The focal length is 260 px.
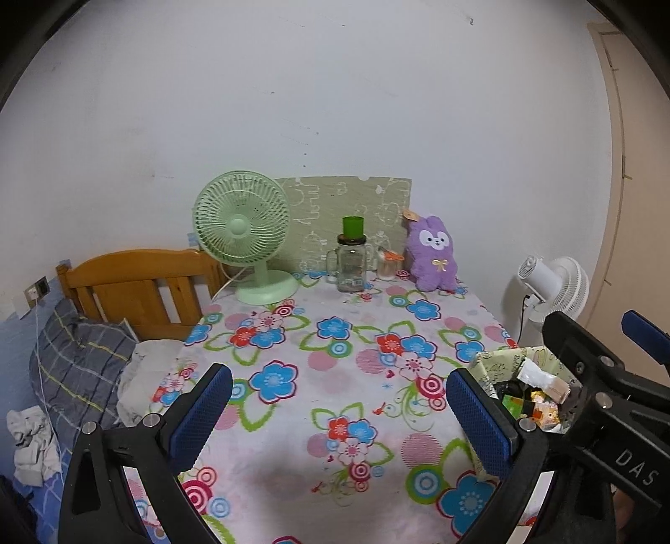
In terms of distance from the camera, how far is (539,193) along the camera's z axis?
670mm

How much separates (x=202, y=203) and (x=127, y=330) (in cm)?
70.6

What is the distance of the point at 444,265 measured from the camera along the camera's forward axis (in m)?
0.641

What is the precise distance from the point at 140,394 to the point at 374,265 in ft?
2.407

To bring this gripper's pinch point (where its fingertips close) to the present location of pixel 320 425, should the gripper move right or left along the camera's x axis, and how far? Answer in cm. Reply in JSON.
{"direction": "left", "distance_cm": 2.4}

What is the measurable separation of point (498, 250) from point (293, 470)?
0.887 m

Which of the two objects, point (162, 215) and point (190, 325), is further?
point (190, 325)

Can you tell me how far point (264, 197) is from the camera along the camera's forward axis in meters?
0.465

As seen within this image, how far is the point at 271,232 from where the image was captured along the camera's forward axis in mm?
509

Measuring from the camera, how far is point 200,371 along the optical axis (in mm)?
405

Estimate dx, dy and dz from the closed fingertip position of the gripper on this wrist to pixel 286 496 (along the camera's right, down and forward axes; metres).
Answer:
(-0.060, 0.204, 0.097)

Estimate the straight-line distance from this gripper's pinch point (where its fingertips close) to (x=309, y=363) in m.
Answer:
0.325

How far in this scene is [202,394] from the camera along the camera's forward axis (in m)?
0.081

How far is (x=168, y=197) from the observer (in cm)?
63.0

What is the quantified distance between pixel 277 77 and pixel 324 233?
0.487m

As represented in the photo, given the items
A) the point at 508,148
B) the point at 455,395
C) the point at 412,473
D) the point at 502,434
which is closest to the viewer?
the point at 502,434

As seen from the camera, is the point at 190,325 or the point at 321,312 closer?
the point at 321,312

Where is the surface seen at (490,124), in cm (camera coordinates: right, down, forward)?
(47.6, -52.2, 56.9)

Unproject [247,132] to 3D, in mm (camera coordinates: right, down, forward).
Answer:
(-247, -438, 573)

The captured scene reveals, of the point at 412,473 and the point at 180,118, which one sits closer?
the point at 412,473

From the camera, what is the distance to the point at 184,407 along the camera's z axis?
0.073 metres

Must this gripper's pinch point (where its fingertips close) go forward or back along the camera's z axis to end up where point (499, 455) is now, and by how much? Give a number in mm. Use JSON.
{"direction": "back", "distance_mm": 73}

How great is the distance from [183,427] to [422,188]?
0.763 m

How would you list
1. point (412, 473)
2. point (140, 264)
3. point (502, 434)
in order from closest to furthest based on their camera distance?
point (502, 434) < point (412, 473) < point (140, 264)

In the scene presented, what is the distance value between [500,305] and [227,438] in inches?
39.61

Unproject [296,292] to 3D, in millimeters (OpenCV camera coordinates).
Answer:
(-107, -1, 669)

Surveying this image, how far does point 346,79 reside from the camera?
0.517 m
